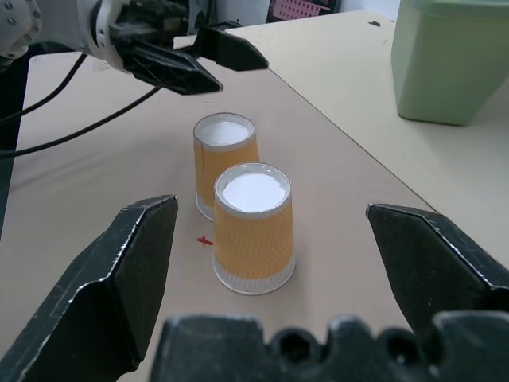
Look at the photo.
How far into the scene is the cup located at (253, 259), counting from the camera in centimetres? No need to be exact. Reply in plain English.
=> Measured from the camera, the cup located at (253, 259) is 22 cm away.
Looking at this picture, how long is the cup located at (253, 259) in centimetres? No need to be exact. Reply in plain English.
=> Based on the photo, the length of the cup located at (253, 259) is estimated at 10 cm.
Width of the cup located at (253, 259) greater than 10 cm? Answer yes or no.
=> no
